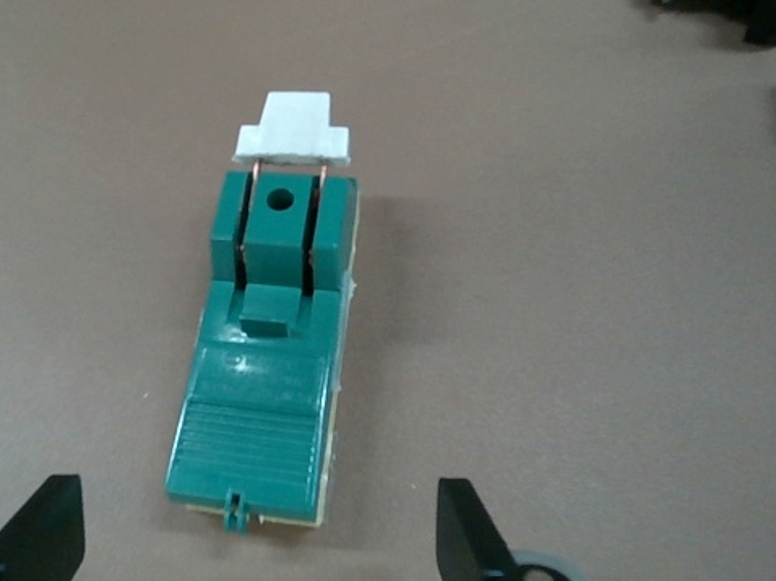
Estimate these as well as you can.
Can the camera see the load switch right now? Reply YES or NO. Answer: YES
